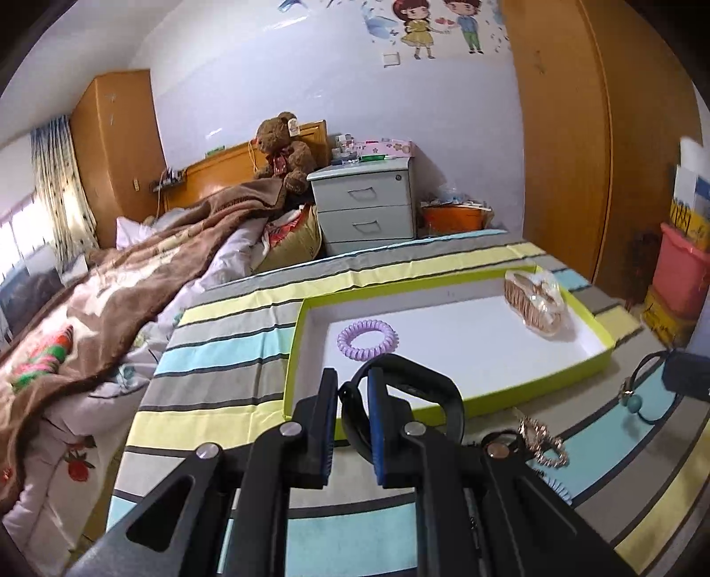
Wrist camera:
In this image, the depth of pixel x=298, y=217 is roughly 42.2 inches.
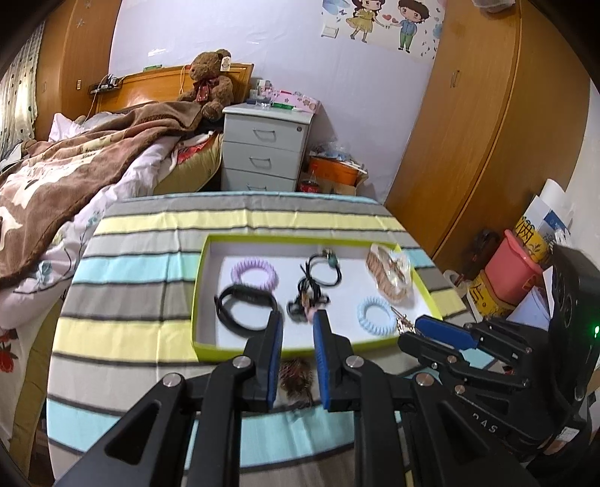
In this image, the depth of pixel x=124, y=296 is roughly 8.3 inches.
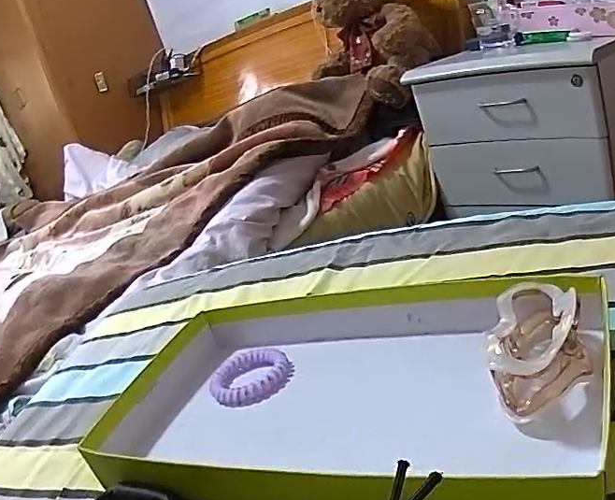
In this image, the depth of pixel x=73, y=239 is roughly 58.6 inches.
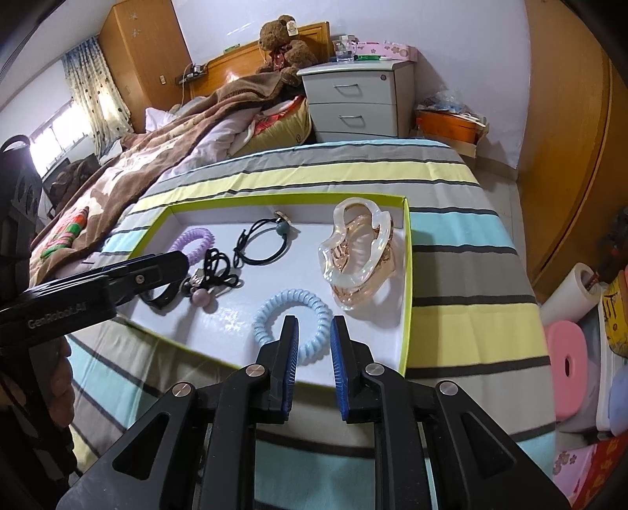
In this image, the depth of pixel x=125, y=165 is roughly 38.3 inches.
